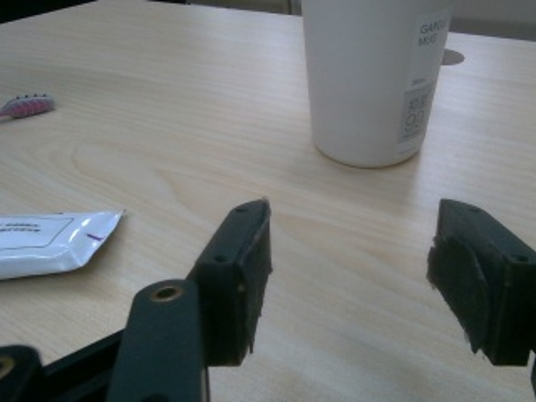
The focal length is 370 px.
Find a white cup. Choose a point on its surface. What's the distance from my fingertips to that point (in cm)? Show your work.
Where the fingertips would meet: pixel (348, 222), depth: about 11.2 cm
White cup: pixel (371, 76), depth: about 17.2 cm
Ahead = object depth - fingertip depth = 17.2 - 11.2 = 6.0 cm
Right of the fingertips: about 1.5 cm
Down from the fingertips: about -6.5 cm
Distance = sqrt(ahead^2 + right^2 + down^2) = sqrt(6.0^2 + 1.5^2 + (-6.5)^2) = 9.0 cm
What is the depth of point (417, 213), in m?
0.183
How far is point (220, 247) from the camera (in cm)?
7.5
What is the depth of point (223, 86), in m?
0.304
